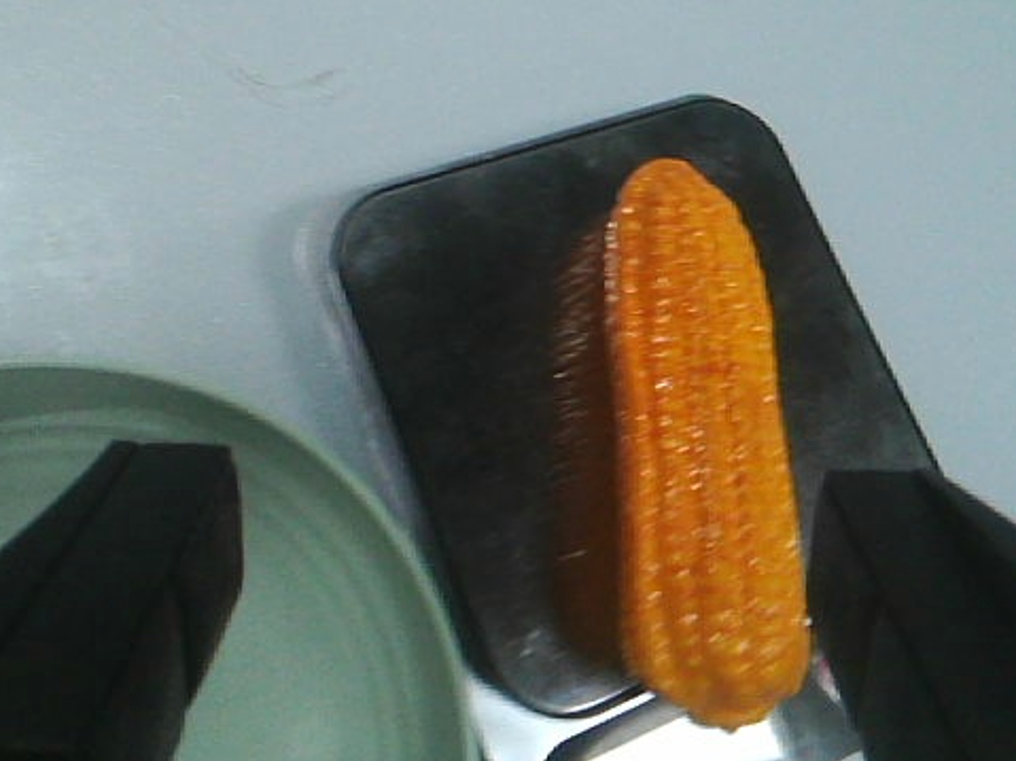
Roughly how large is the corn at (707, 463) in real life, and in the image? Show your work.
Physical span ≈ 13.0 cm
Endpoints: (694, 169), (719, 725)
Apparent span = √((719 - 694)² + (725 - 169)²) = 557 px
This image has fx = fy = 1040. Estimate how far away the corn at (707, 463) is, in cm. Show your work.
Distance = focal length · physical span / apparent span = 1040 · 13.0 / 557 = 24.3 cm
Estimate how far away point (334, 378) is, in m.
0.288
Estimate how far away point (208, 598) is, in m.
0.097
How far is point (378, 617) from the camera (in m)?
0.259
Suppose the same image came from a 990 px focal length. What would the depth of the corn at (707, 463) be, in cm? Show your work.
Distance = focal length · physical span / apparent span = 990 · 13.0 / 557 = 23.1 cm
